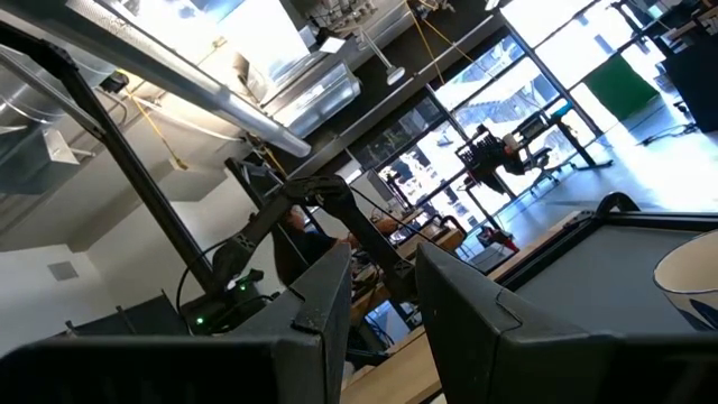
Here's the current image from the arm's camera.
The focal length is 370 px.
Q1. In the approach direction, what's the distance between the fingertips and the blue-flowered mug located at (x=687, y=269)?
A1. 14.2 centimeters

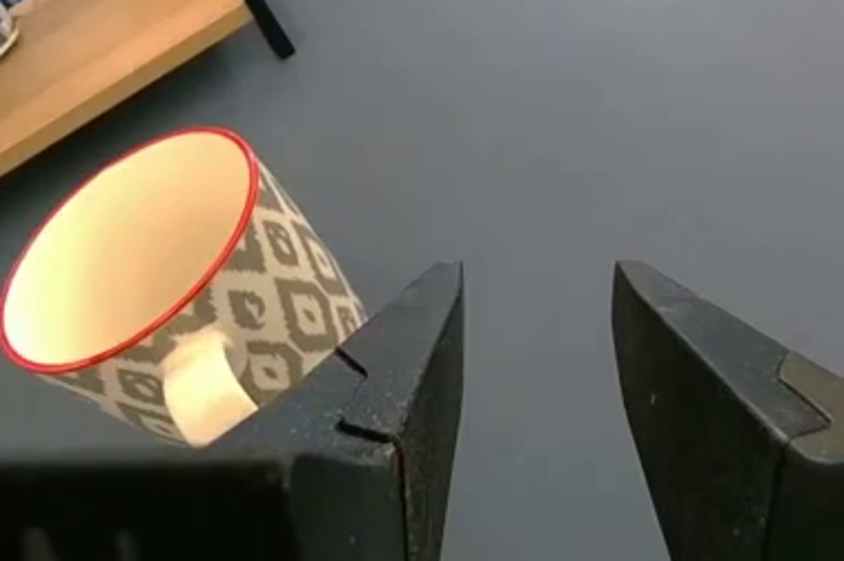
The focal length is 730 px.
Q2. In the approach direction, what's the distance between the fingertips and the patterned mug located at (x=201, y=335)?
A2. 6.0 centimeters

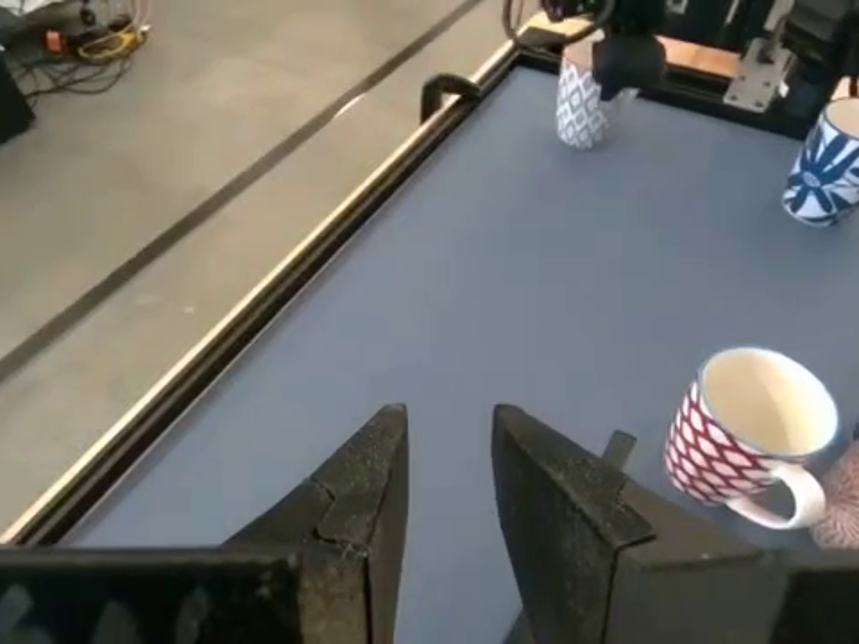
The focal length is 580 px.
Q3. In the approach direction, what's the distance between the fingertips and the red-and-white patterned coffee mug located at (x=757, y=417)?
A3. 26.9 centimeters

